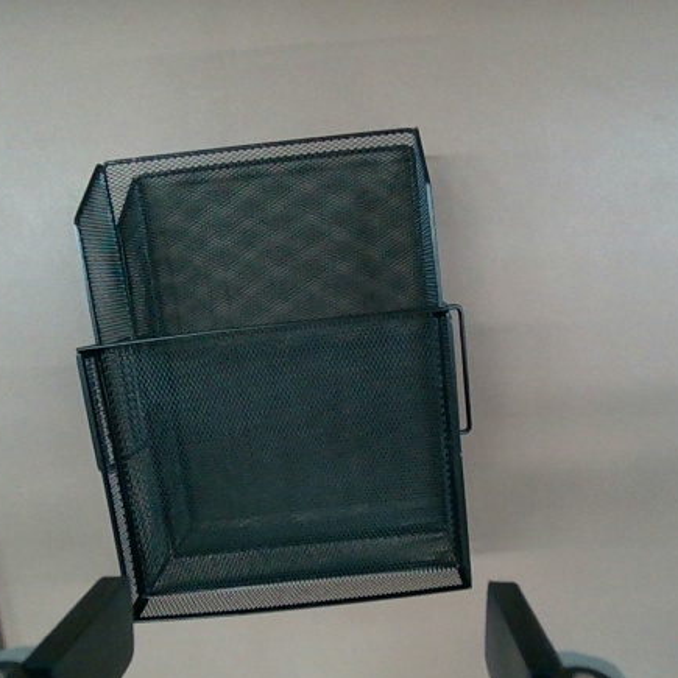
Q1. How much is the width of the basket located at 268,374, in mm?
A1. 253 mm

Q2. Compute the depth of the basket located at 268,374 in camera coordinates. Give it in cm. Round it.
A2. 55 cm

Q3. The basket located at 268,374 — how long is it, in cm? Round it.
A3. 38 cm

